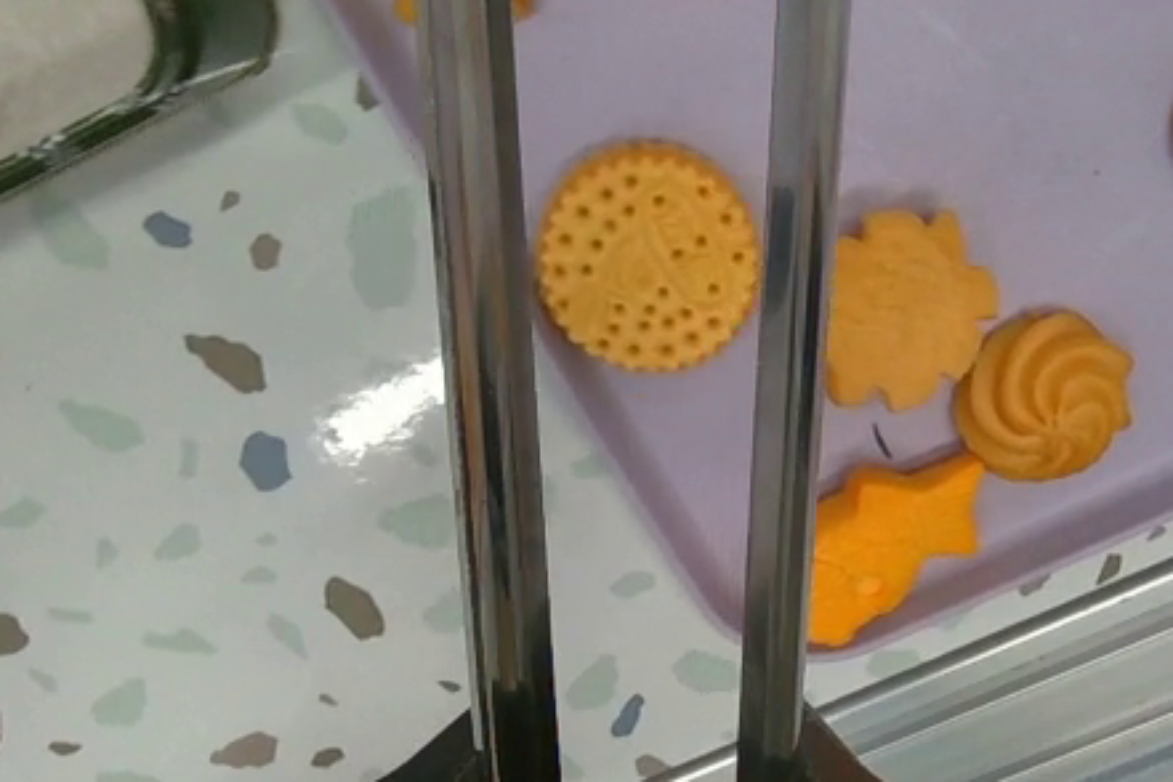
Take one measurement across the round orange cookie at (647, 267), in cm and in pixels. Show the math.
Real span ≈ 4.7 cm
Edges: (647, 142), (647, 371)
Span in pixels = 371 - 142 = 229 px
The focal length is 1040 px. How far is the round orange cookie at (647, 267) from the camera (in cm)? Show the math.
Depth = focal length × real span / span in pixels = 1040 × 4.7 / 229 = 21.3 cm
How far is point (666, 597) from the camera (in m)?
0.28
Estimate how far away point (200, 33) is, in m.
0.17
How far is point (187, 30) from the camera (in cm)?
16.5
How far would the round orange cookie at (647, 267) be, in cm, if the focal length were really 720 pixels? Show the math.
Depth = focal length × real span / span in pixels = 720 × 4.7 / 229 = 14.8 cm
